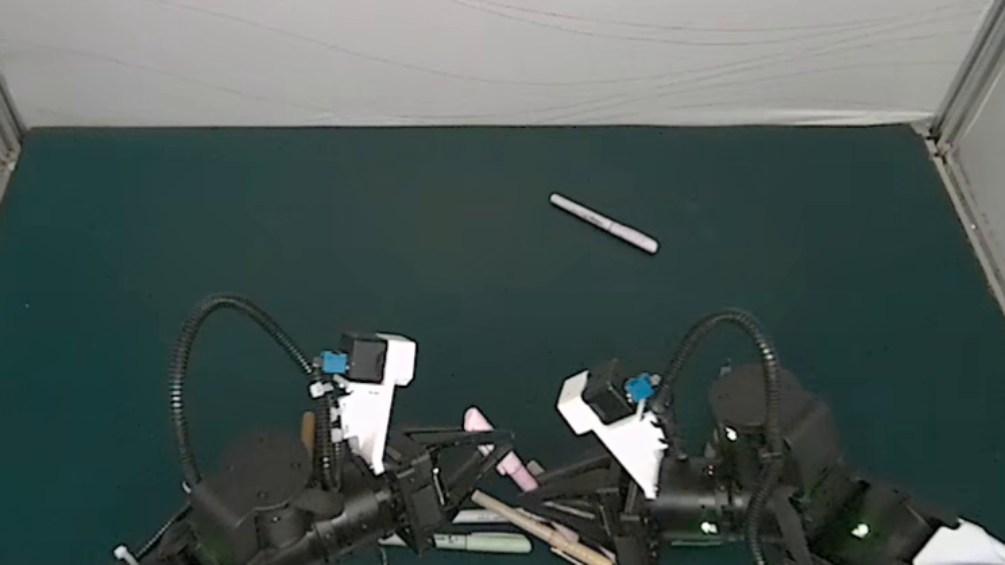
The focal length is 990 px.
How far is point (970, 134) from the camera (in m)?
1.255
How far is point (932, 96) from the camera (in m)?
1.250
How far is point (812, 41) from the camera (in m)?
1.188
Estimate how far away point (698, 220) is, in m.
1.159
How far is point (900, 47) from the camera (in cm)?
118.7
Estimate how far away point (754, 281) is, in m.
1.099
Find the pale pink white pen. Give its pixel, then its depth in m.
(607, 221), 1.150 m
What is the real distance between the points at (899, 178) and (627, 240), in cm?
36.7
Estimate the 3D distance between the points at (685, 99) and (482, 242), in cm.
33.1
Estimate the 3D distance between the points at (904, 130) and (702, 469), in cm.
77.5
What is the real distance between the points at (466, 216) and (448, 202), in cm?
2.7
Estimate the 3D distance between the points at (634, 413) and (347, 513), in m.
0.204
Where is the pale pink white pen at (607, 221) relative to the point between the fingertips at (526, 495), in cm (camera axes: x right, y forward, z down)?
12.7, 40.0, -20.8
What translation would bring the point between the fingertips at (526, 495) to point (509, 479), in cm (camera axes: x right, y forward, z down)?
-1.4, -1.5, -1.6
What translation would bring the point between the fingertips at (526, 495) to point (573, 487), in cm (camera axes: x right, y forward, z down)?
3.0, -4.2, -1.7
